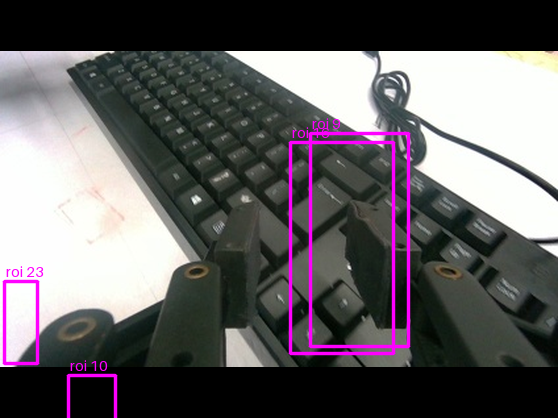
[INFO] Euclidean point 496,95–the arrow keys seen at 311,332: 0.27 metres
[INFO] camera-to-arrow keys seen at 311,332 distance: 0.11 metres
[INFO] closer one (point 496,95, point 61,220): point 61,220
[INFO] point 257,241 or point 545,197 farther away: point 545,197
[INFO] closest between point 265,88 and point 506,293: point 506,293
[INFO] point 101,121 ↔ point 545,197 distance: 0.33 metres
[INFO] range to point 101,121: 0.24 metres
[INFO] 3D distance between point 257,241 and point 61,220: 0.16 metres
